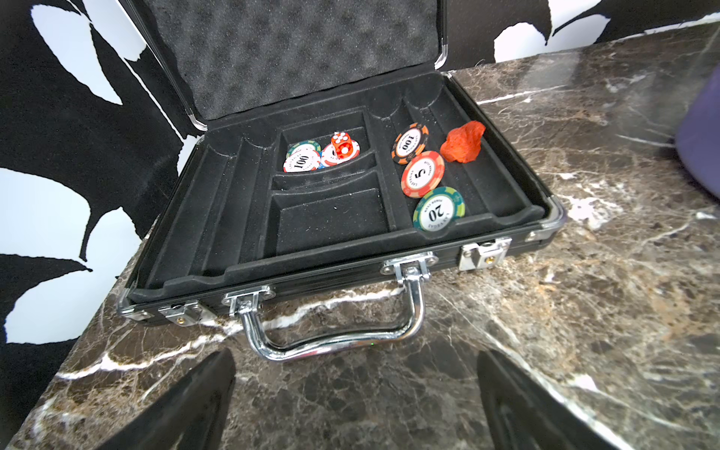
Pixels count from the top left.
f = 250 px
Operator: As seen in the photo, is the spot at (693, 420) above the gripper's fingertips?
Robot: No
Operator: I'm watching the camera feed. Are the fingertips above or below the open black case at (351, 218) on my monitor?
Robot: Below
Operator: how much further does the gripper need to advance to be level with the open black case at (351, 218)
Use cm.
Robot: Around 12.5cm
